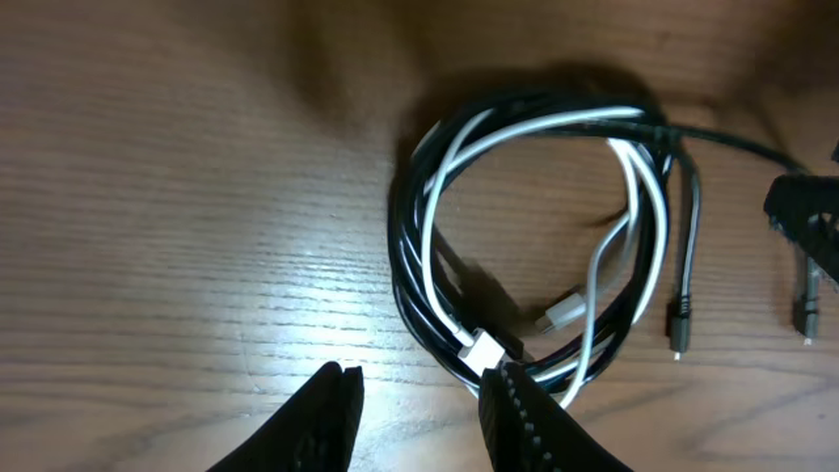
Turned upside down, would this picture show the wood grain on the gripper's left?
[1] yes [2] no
2
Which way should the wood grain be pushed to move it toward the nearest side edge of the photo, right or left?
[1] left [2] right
1
